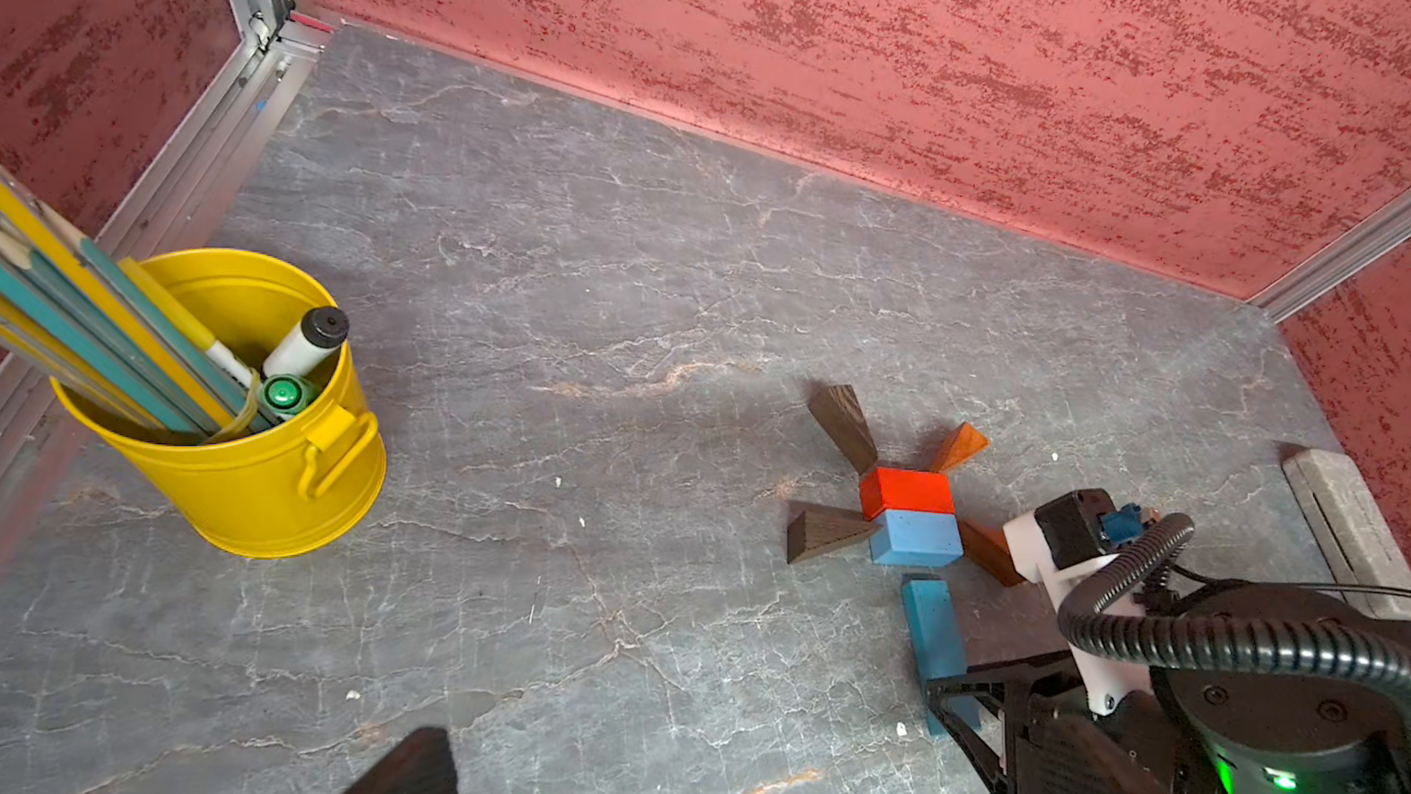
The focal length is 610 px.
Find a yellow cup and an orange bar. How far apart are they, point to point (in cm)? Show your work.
Yellow cup: at (274, 491), depth ≈ 26.0 cm
Orange bar: at (913, 491), depth ≈ 43.5 cm
Offset in the image plane ≈ 32.4 cm
Depth offset = 43.5 - 26.0 = 17.5 cm
Total distance = √(offset in the image plane² + depth offset²) = √(32.4² + 17.5²) = 36.8 cm
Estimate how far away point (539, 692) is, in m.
0.323
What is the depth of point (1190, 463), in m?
0.605
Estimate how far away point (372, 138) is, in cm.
46.1
